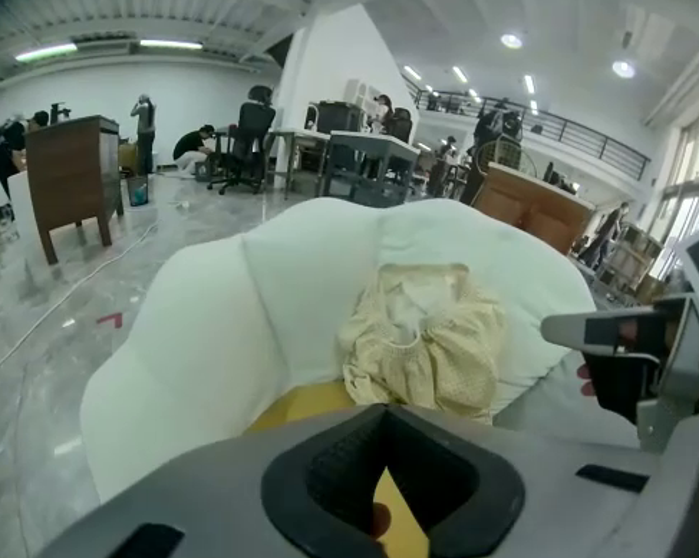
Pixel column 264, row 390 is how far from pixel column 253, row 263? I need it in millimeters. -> 194 mm
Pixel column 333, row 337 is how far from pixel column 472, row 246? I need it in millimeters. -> 280 mm
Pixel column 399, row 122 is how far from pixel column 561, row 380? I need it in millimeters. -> 3074 mm
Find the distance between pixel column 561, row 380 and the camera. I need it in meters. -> 0.21 m
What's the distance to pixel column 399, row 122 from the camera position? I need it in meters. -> 2.40 m
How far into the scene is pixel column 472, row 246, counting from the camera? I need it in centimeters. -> 33 cm
